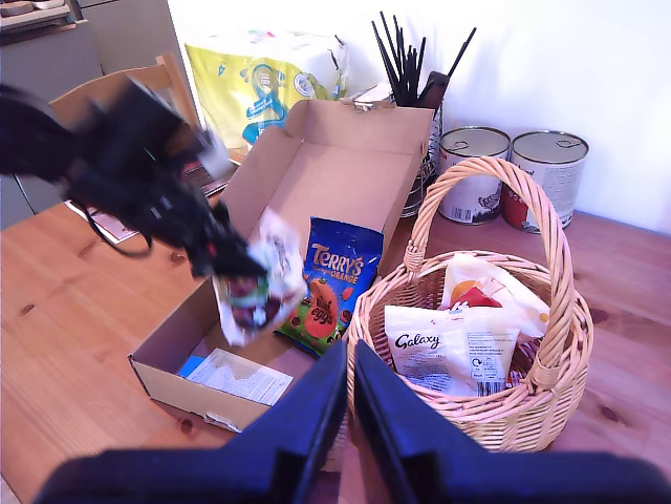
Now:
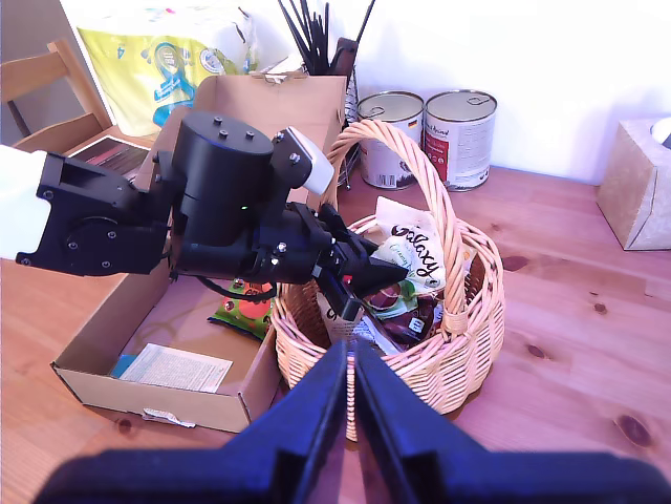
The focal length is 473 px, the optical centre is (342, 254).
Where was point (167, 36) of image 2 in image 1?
[266, 58]
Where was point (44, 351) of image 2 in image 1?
[122, 343]
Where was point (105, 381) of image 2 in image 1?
[174, 380]
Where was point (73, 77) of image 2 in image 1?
[175, 88]
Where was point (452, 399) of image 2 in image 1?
hidden
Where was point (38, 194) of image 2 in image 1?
moved
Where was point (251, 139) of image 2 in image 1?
moved
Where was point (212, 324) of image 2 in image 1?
[277, 338]
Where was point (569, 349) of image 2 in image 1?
[647, 416]
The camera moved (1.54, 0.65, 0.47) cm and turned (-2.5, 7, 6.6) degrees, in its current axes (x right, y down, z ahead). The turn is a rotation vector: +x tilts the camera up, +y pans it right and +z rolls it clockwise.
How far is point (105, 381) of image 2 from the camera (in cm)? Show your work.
Same point in image 1: (174, 380)
Lens distortion: small
With the camera's turn undone = (174, 380) rotated by (2.5, -7, -6.6) degrees = (124, 386)
Parallax in x = 124 - 105 = 19 px
Pixels from centre = 124 - 342 = -218 px
Depth = (focal length · move right - pixels from centre · move ahead) / parallax = (473 · 1.54 - (-218) · 0.47) / 19 = (728.42 - (-102.46)) / 19 = 830.88 / 19 = 43.7 cm
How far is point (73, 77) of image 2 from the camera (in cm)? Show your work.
Same point in image 1: (175, 88)
Lens distortion: small
With the camera's turn undone = (175, 88) rotated by (2.5, -7, -6.6) degrees = (82, 80)
Parallax in x = 82 - 73 = 9 px, too small to triangulate
Estimated depth ≈ 100.6 cm
